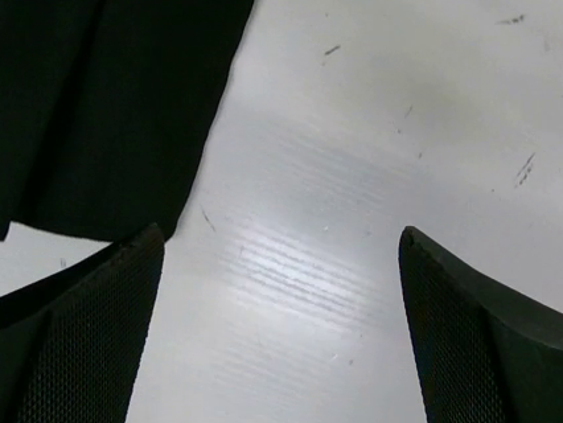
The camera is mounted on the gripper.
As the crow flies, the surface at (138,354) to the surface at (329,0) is 16 centimetres.
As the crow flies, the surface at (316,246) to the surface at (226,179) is 6 centimetres.
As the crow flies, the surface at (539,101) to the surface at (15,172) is 23 centimetres.
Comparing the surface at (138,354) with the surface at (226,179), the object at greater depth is the surface at (226,179).
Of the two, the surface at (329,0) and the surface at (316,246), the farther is the surface at (316,246).
